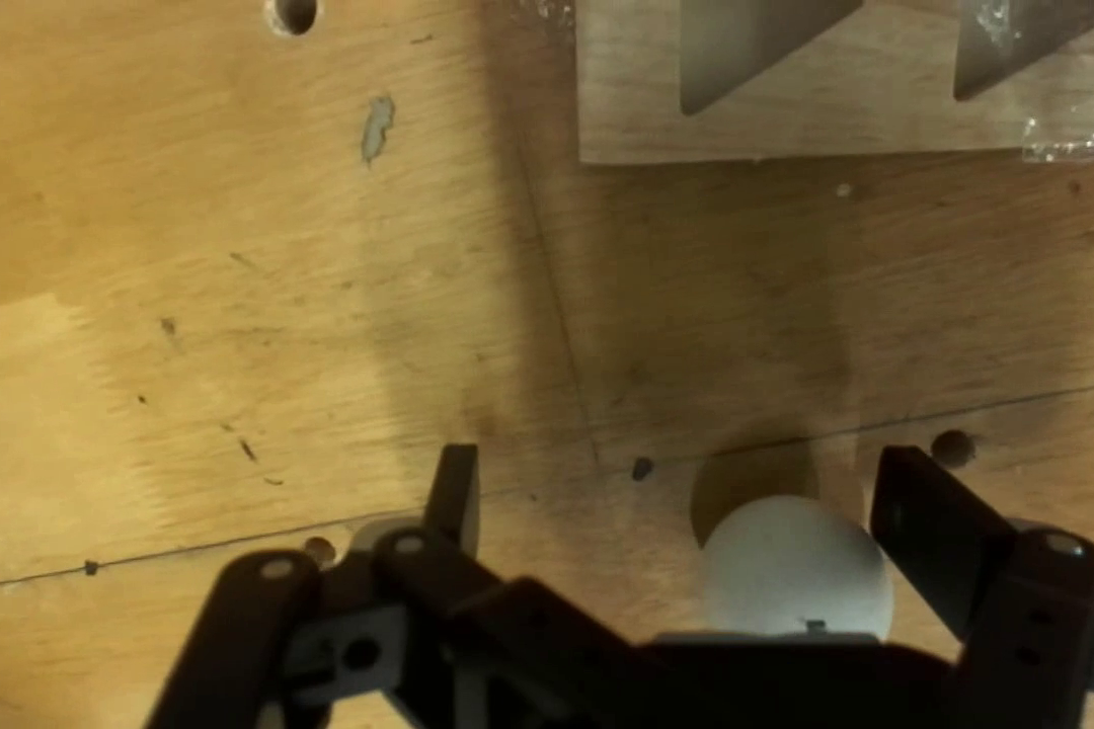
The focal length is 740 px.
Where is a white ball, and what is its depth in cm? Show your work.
Pixel: (794, 565)
Endpoints: (703, 563), (885, 568)
Apparent size = √((885 − 703)² + (568 − 563)²) = 182 px
True size ≈ 3.6 cm
Depth = focal length × true size ÷ apparent size = 740 × 3.6 ÷ 182 = 14.6 cm
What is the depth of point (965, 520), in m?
0.128
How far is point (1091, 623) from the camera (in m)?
0.091
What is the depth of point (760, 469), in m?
0.177
